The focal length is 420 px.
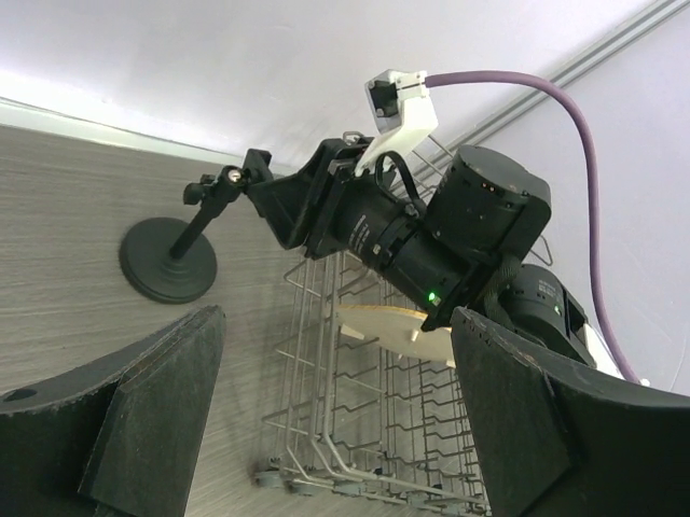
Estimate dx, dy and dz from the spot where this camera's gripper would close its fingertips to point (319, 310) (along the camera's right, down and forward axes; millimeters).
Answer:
(-37, 59, 506)

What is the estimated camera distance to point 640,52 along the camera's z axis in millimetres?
719

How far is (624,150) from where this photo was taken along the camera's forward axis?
73.4cm

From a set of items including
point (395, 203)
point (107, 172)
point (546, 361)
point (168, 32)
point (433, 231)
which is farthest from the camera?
point (107, 172)

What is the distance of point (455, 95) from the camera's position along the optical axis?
759mm

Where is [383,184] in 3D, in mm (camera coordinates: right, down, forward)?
(29, -59, 329)

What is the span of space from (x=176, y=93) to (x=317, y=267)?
1.066 ft

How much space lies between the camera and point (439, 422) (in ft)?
2.323

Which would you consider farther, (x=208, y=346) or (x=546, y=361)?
(x=208, y=346)

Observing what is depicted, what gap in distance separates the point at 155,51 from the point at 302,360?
0.421 m

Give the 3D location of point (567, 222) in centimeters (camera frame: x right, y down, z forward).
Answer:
(41.8, -7.3, 79.4)

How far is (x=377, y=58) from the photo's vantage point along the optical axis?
61.7 cm

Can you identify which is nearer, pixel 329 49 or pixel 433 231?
pixel 433 231

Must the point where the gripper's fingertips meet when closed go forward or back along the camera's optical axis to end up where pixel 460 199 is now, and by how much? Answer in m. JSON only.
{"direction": "forward", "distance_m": 0.114}

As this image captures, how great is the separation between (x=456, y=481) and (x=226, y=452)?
1.312ft

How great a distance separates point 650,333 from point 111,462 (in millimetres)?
851

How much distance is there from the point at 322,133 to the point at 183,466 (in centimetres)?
69.7

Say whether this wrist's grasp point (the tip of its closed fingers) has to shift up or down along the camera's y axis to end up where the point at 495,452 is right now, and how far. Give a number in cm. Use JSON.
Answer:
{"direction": "down", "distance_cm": 3.1}

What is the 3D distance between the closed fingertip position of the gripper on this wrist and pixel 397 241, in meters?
0.165

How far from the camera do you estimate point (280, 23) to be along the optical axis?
19.90 inches

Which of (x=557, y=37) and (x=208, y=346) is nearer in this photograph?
(x=208, y=346)

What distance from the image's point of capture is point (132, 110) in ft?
1.828

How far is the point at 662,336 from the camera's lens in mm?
700

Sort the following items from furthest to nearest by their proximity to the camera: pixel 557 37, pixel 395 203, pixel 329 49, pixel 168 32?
pixel 557 37 > pixel 329 49 > pixel 168 32 > pixel 395 203

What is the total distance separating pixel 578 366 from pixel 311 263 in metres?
0.609

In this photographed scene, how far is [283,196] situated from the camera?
364 millimetres

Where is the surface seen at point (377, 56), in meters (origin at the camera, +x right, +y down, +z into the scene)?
(0.046, -0.297, 0.612)
